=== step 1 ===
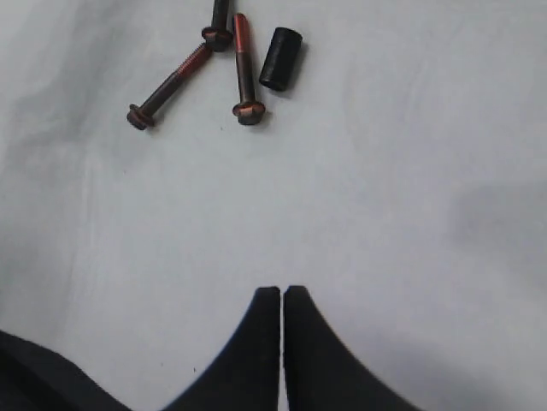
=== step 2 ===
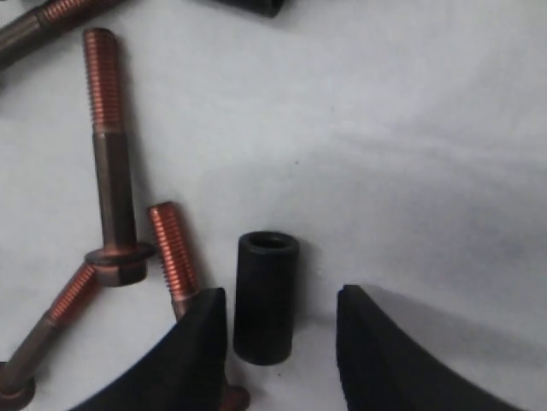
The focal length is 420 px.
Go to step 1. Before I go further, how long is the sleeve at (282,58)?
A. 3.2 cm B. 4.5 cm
A. 3.2 cm
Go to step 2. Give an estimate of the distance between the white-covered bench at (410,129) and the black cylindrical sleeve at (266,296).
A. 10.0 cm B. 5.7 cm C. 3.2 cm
B. 5.7 cm
